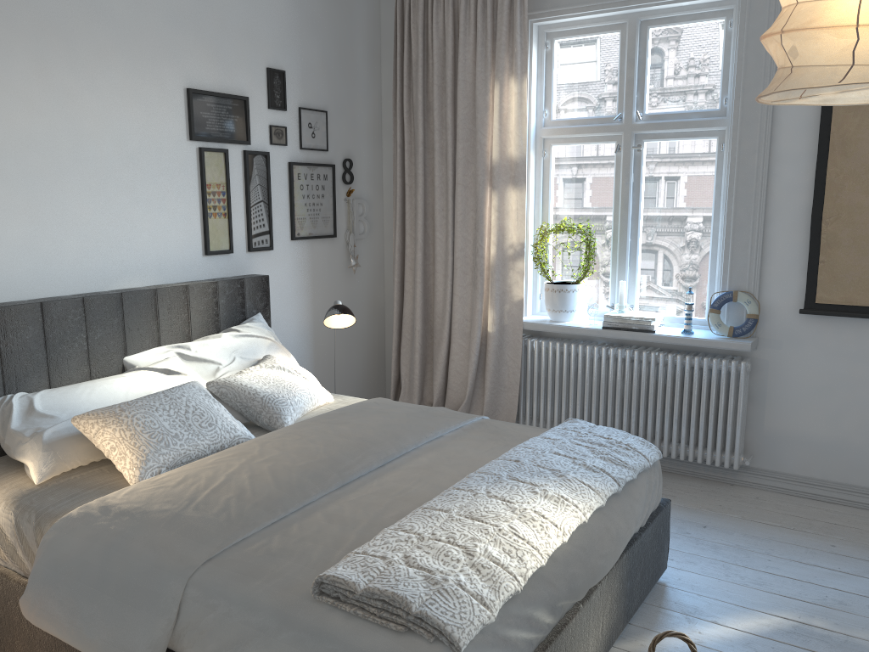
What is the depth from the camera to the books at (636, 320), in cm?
393.9
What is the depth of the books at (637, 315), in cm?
393.3
